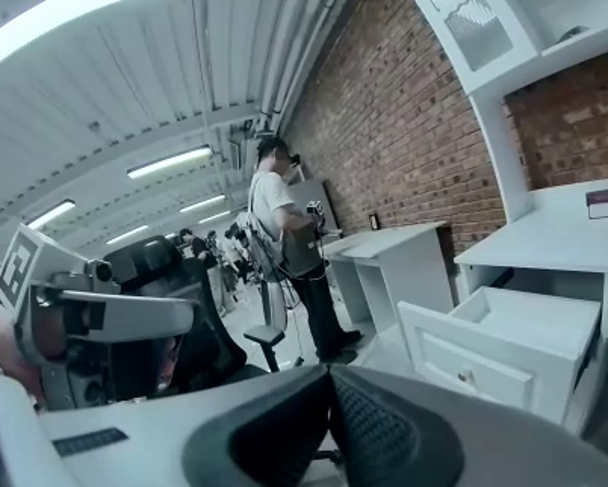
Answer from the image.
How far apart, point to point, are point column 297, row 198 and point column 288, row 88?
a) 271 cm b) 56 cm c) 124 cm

c)

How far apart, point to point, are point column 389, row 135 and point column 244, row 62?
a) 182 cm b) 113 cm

a)

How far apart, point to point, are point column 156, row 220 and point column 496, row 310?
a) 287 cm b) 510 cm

b)

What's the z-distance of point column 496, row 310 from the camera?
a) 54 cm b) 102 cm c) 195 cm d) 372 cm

a)

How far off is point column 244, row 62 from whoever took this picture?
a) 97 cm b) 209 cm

b)

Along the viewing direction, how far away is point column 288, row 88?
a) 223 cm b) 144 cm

a)

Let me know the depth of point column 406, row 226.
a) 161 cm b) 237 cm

a)

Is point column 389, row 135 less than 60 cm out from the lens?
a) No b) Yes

a)

